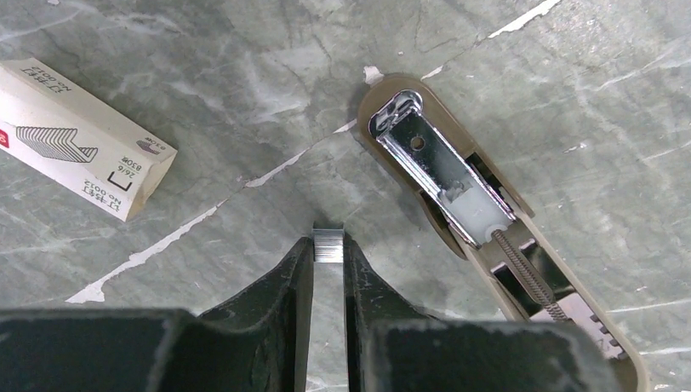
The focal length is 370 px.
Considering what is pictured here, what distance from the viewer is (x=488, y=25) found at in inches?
4.44

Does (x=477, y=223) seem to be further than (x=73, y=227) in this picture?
No

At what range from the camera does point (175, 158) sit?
0.138 m

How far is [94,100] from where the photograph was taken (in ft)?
0.412

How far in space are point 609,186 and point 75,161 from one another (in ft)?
0.609

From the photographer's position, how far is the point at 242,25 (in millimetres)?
117

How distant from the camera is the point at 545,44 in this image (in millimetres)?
114

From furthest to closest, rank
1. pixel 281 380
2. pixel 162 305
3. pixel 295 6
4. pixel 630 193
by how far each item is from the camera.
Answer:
pixel 162 305 > pixel 630 193 > pixel 295 6 > pixel 281 380

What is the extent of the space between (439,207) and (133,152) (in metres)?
0.102

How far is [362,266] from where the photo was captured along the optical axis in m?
0.105

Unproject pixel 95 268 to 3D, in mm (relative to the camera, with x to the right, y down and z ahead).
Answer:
(-113, 32, 164)

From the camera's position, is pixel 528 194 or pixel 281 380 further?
pixel 528 194

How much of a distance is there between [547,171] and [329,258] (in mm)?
89

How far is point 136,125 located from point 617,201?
0.179 metres

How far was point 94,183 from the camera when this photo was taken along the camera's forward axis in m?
0.121

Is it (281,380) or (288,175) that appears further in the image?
(288,175)

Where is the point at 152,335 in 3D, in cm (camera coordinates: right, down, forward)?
(-1.7, 1.3, 3.3)

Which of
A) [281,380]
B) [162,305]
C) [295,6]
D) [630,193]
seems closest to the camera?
[281,380]

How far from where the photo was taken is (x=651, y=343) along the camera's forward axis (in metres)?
0.168

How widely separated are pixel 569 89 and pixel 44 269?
0.227 meters

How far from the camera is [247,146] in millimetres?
135

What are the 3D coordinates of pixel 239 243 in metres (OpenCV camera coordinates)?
(-0.044, 0.020, 0.154)

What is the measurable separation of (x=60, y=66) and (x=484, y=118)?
14.7 centimetres
